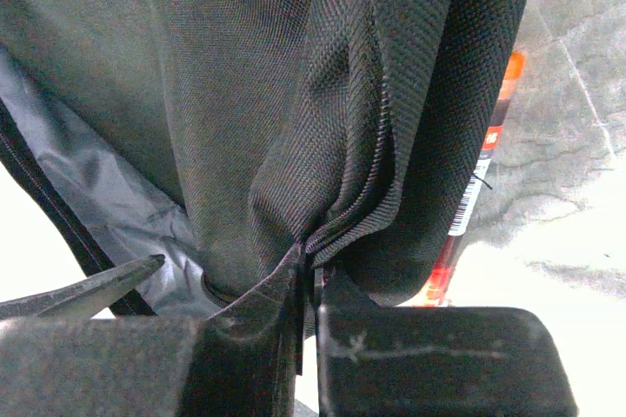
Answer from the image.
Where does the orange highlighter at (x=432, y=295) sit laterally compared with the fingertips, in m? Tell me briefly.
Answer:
0.046 m to the right, approximately.
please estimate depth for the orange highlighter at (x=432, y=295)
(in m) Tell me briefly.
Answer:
I'd estimate 0.150 m.
